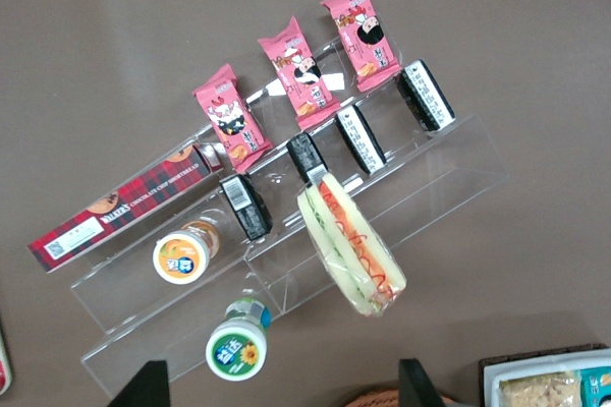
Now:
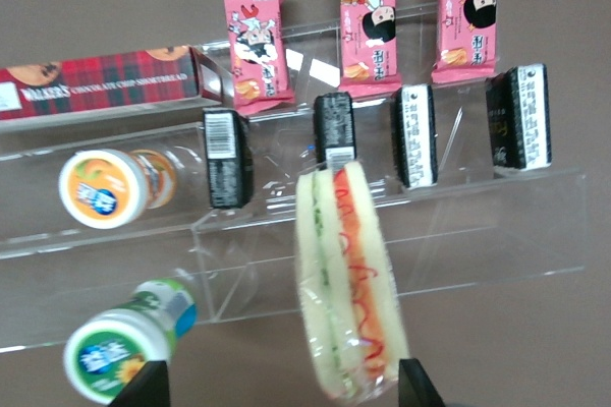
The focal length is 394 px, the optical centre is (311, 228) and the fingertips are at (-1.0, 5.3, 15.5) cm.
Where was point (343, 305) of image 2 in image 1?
[354, 263]
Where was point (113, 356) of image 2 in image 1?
[234, 349]
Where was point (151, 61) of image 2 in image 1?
[172, 164]
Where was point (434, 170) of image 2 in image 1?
[381, 155]
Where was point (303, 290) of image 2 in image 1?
[327, 263]
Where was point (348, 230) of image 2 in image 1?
[339, 218]
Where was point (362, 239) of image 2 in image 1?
[349, 220]
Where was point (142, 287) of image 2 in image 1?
[229, 308]
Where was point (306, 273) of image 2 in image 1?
[324, 254]
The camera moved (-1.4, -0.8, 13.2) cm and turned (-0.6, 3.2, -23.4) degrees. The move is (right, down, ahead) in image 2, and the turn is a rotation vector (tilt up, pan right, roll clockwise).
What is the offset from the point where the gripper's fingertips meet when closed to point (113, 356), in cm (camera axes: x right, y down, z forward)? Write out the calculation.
In image 1: (234, 349)
Lens distortion: small
With the camera's turn undone = (234, 349) rotated by (0.6, -3.2, 23.4) degrees = (170, 301)
Disparity in x = 170 - 113 = 57 px
Pixels from centre = 170 - 311 = -141 px
Depth = (focal length * move right - pixels from centre * move ahead) / disparity = (394 * (-1.4) - (-141) * 13.2) / 57 = (-551.6 - (-1861.2)) / 57 = 1309.6 / 57 = 23.0 cm
Right of the camera: about -11.7 cm
Down from the camera: about 7.6 cm
Offset = (right, down, depth) - fingertips = (-11.7, 7.6, 23.0) - (-1.0, 5.3, 15.5) = (-10.7, 2.3, 7.5) cm
Between the fingers? no
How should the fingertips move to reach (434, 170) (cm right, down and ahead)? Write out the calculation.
In image 1: (381, 155)
Lens distortion: small
With the camera's turn undone = (381, 155) rotated by (0.6, -3.2, 23.4) degrees = (383, 181)
Disparity in x = 383 - 434 = -51 px
Pixels from centre = 383 - 311 = 72 px
Depth = (focal length * move right - pixels from centre * move ahead) / disparity = (394 * (-1.4) - 72 * 13.2) / (-51) = (-551.6 - 950.4) / (-51) = -1502 / (-51) = 29.5 cm
Right of the camera = (x - centre x) * depth / focal length = (434 - 311) * 29.5 / 394 = 9.2 cm
Down from the camera = (y - centre y) * depth / focal length = (170 - 228) * 29.5 / 394 = -4.3 cm
Offset = (right, down, depth) - fingertips = (9.2, -4.3, 29.5) - (-1.0, 5.3, 15.5) = (10.2, -9.6, 14.0) cm
Between the fingers? no
